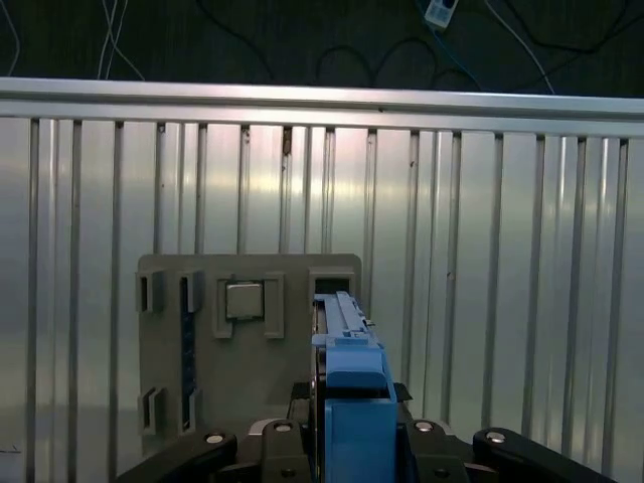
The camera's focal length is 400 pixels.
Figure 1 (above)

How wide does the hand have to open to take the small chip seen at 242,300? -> 3.1 centimetres
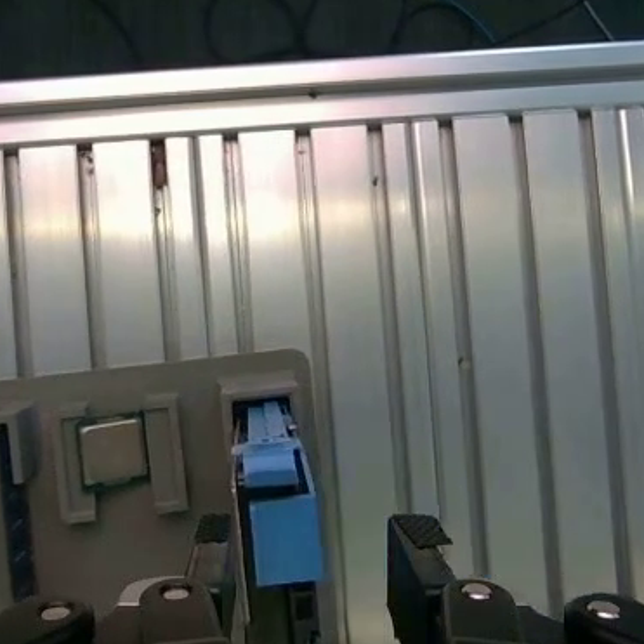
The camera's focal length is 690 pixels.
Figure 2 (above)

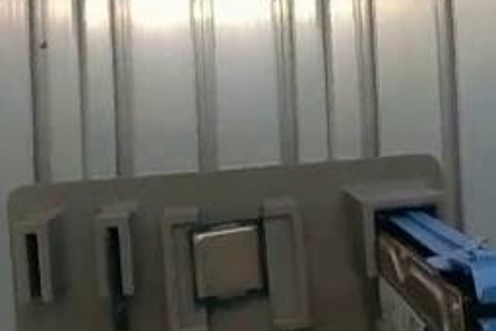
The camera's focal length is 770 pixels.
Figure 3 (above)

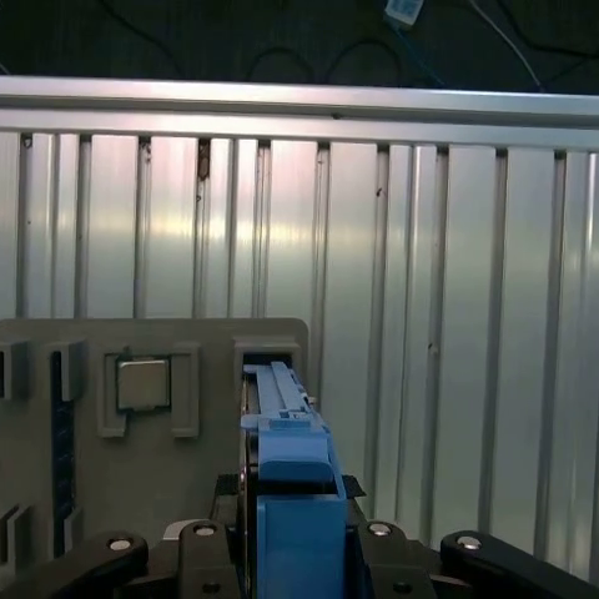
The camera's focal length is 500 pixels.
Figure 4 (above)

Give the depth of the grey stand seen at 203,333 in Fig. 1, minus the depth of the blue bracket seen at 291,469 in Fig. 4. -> 25.0 centimetres
